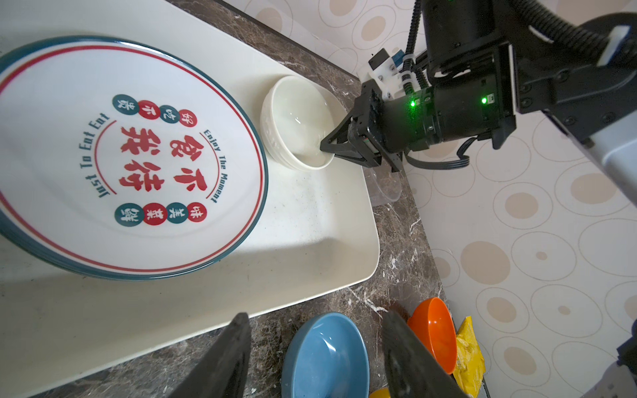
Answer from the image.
### What lateral and vertical jog brings the TCP onto the line toward the white plate at (x=131, y=155)? A rough figure will do.
16 centimeters left, 3 centimeters up

### Determine if the end effector, advanced 6 centimeters along its pointing direction, would still be short of the white plate at (x=131, y=155). Yes or no?
yes

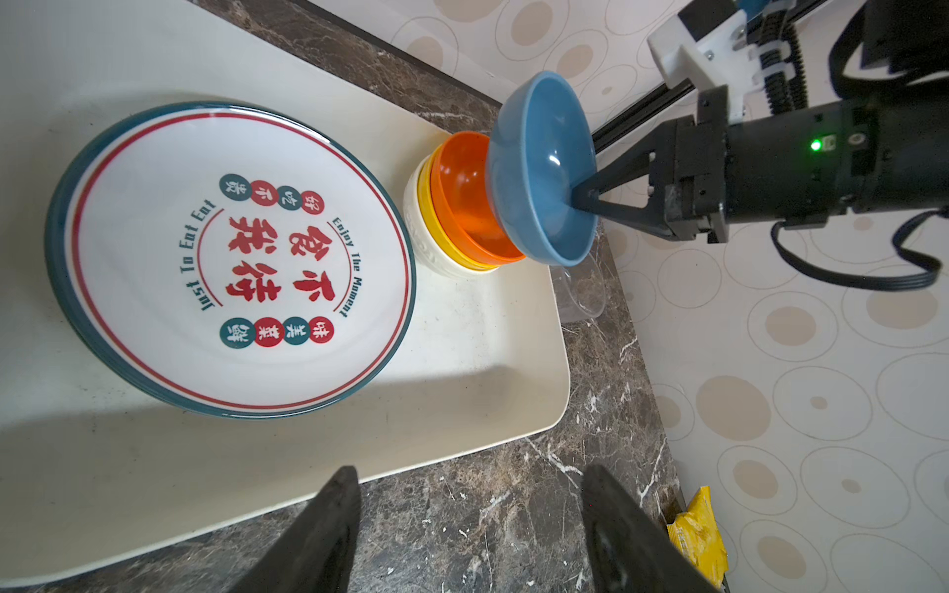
### What lateral and vertical jog brings the TCP onto the line toward the glossy blue bowl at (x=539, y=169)? A rough figure will do.
6 centimeters right, 5 centimeters up

### Determine if the end effector, advanced 34 centimeters along its pointing direction, would still be short of the round white plate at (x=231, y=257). Yes or no?
no

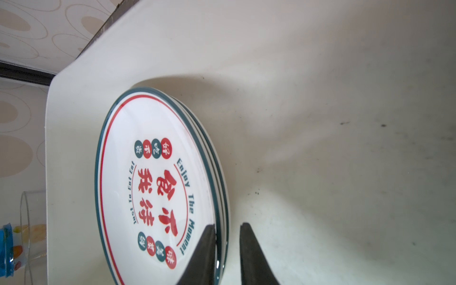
### Determine if the end effector, advanced 3 centimeters along its pointing direction, would still be short of the plates at (x=148, y=184). Yes or no?
yes

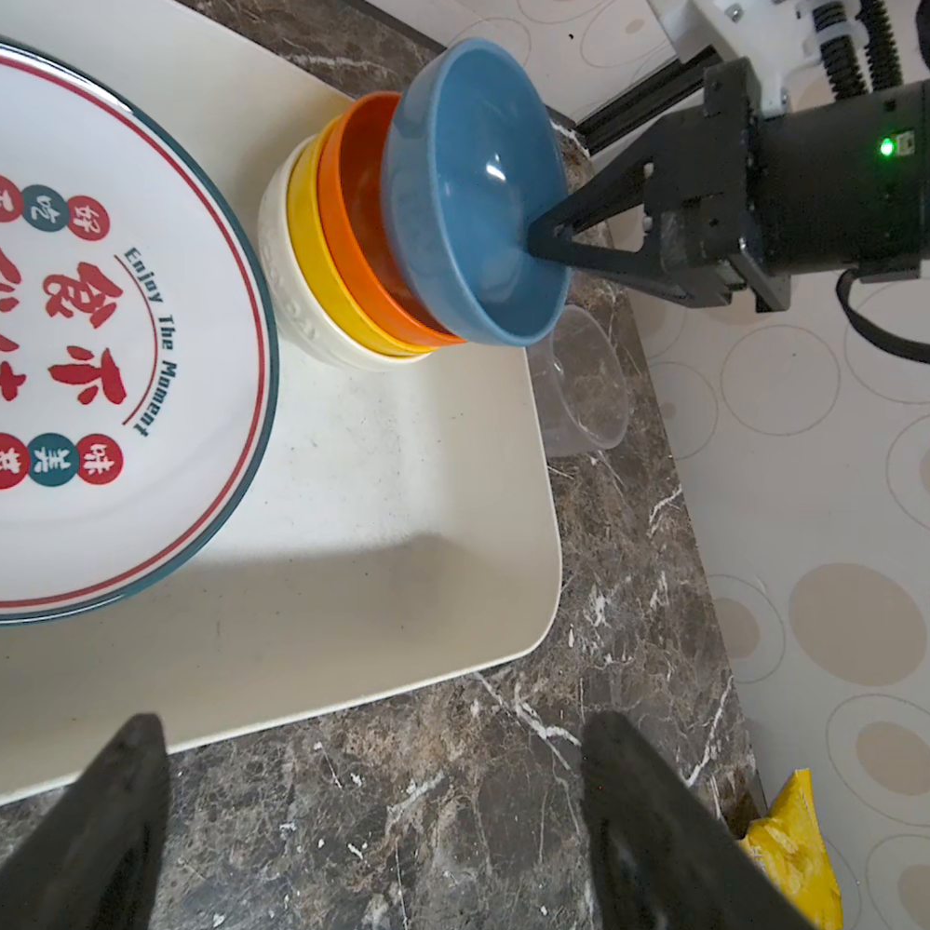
### Determine if the end effector, advanced 54 centimeters along its pointing direction, would still be short of the blue bowl at (x=476, y=193). Yes or no?
no

